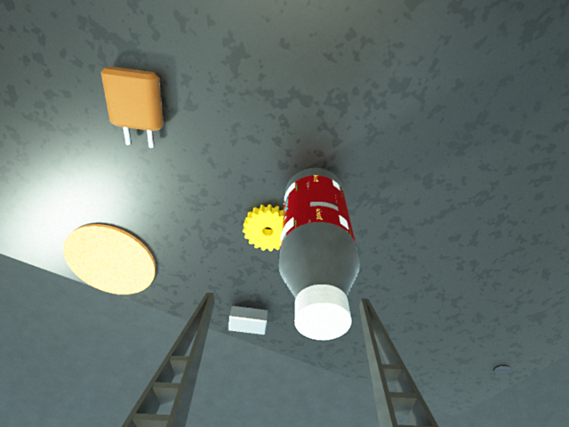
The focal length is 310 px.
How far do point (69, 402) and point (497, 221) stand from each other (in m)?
2.752

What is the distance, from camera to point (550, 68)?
0.729 feet

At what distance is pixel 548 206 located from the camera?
11.10 inches

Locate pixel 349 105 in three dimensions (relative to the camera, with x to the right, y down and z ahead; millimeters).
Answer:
(51, -84, 242)

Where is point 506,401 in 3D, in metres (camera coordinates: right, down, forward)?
(1.317, 1.116, 1.850)

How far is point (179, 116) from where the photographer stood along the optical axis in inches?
9.95

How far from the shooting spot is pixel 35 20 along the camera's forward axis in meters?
0.220

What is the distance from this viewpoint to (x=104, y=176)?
286mm

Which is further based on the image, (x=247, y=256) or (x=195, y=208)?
(x=247, y=256)

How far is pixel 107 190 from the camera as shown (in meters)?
0.294

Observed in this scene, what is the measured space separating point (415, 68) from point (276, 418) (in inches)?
93.87

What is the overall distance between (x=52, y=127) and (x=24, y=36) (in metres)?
0.067

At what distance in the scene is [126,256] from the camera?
13.09 inches

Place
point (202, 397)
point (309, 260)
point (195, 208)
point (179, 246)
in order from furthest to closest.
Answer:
point (202, 397) > point (179, 246) > point (195, 208) > point (309, 260)

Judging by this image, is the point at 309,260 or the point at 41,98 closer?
the point at 309,260

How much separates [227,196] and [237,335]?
20.8 cm

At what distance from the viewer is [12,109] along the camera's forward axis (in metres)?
0.256
